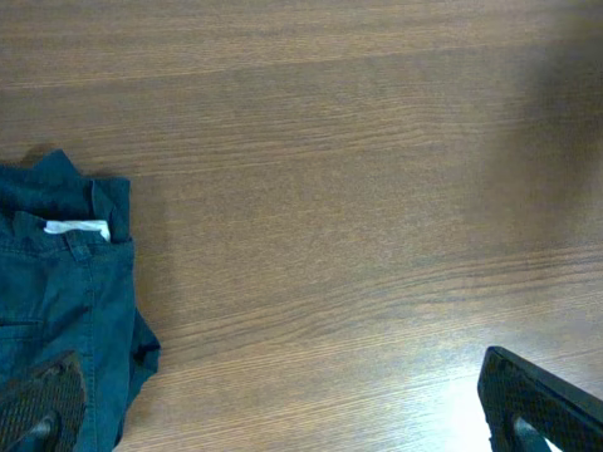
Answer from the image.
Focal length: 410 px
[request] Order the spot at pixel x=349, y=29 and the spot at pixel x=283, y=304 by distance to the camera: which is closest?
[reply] spot at pixel x=283, y=304
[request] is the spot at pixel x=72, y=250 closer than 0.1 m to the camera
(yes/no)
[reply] No.
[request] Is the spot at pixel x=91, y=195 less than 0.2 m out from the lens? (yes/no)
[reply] No.
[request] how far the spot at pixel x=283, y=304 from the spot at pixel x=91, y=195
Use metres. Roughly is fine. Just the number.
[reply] 0.19
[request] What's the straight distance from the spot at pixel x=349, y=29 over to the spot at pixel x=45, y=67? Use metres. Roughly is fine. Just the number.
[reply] 0.31
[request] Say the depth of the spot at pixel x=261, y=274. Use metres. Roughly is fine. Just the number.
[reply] 0.38
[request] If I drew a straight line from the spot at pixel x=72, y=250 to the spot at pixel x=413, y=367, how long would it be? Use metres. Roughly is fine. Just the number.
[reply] 0.31
